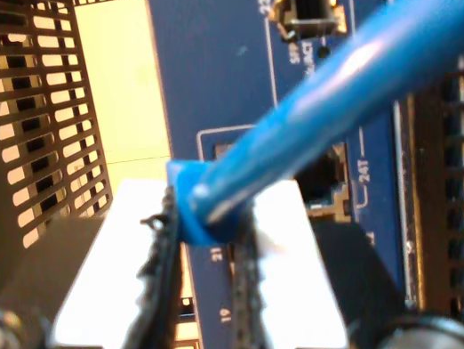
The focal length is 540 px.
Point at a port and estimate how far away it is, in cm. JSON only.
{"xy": [302, 12], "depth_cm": 9.9}
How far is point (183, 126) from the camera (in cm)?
10.7
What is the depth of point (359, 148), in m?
0.10
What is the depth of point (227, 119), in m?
0.11
